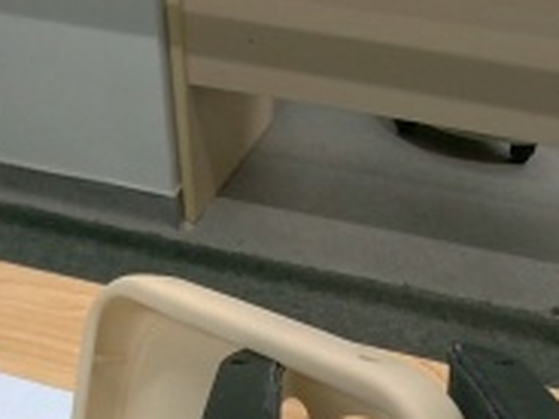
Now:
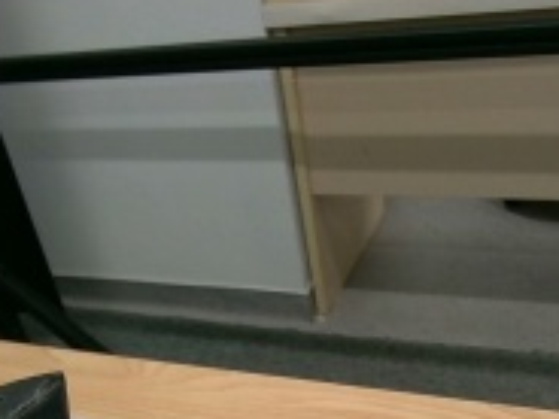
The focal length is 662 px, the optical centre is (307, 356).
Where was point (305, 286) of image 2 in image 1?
[173, 188]
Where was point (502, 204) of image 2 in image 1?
[395, 128]
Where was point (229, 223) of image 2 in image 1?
[90, 103]
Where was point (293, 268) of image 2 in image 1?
[161, 165]
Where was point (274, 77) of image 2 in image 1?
out of view
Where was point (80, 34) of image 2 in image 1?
out of view
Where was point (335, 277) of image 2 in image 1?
[208, 183]
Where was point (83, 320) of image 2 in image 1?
out of view
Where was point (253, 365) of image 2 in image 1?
[106, 269]
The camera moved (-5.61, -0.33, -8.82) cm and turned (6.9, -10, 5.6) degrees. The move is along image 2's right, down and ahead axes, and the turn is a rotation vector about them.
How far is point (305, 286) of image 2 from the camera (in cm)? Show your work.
Same point in image 1: (173, 188)
Lens distortion: small
With the camera's turn undone = (173, 188) rotated by (-6.9, 10, -5.6) degrees = (281, 281)
Shift in x = 281 - 305 = -24 px
Pixels from centre = 281 - 307 = -26 px
Depth = (focal length * move right - pixels from centre * move ahead) / shift = (662 * (-5.61) - (-26) * (-8.82)) / (-24) = (-3713.82 - 229.32) / (-24) = -3943.14 / (-24) = 164.3 cm
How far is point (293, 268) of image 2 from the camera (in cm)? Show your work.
Same point in image 1: (161, 165)
Lens distortion: small
With the camera's turn undone = (161, 165) rotated by (-6.9, 10, -5.6) degrees = (268, 261)
Shift in x = 268 - 293 = -25 px
Pixels from centre = 268 - 307 = -39 px
Depth = (focal length * move right - pixels from centre * move ahead) / shift = (662 * (-5.61) - (-39) * (-8.82)) / (-25) = (-3713.82 - 343.98) / (-25) = -4057.8 / (-25) = 162.3 cm
